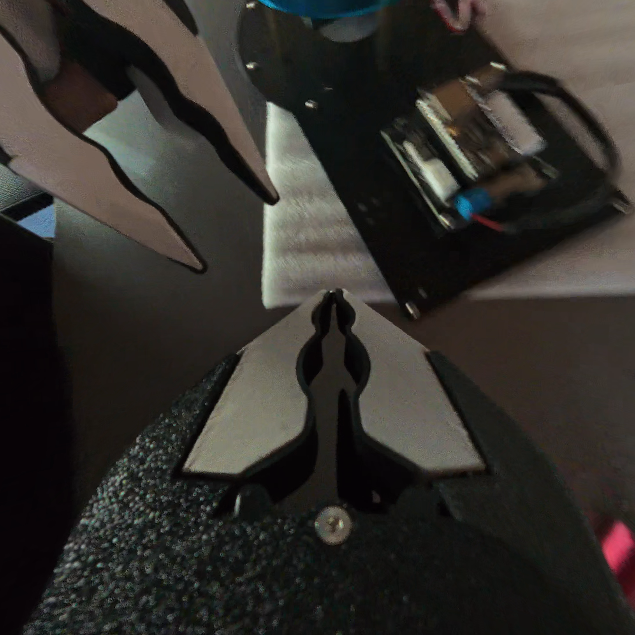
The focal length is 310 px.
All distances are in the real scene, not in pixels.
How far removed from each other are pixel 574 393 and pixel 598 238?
8.6 centimetres

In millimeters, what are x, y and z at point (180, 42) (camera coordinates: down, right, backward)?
(-101, -50, -123)

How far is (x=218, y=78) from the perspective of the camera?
129mm

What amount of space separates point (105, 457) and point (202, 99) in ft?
0.616

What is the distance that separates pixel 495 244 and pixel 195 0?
1.003 feet

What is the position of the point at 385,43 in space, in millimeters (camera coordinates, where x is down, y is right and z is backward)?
(-162, 42, -188)

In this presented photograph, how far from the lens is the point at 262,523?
0.169 ft

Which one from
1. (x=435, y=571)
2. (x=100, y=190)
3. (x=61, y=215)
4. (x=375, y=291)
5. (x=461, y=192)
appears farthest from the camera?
(x=61, y=215)

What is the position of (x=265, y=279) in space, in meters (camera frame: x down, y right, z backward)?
(-0.022, -0.030, -0.192)

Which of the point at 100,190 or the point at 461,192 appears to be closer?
the point at 100,190

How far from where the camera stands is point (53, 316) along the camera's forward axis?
0.701 feet

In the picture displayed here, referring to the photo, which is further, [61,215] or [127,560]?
[61,215]

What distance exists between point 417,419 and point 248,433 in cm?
3.9

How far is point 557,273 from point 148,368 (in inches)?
9.40

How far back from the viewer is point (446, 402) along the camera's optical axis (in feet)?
0.249

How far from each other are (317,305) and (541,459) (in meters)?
0.082

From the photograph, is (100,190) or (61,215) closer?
(100,190)

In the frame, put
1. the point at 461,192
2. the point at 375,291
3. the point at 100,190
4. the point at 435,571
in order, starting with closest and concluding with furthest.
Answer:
the point at 435,571
the point at 100,190
the point at 461,192
the point at 375,291

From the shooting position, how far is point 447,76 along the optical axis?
0.195 m

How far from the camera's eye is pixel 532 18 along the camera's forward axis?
0.671 ft

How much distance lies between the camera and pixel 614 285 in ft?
0.511

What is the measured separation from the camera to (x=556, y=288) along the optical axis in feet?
0.528

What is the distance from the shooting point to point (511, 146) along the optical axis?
0.472 feet
